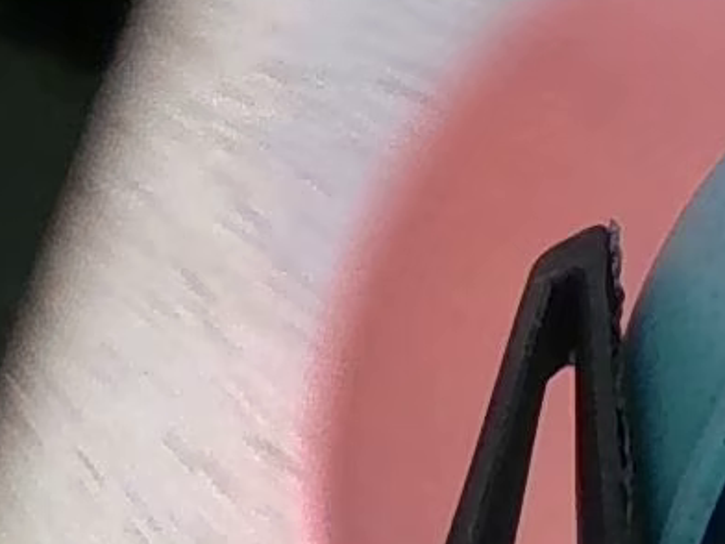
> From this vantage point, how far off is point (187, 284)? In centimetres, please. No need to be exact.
20
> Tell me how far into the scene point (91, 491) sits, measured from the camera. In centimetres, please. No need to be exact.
21
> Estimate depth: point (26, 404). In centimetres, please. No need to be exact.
21
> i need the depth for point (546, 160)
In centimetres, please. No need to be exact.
19
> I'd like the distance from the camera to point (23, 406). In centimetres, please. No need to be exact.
21
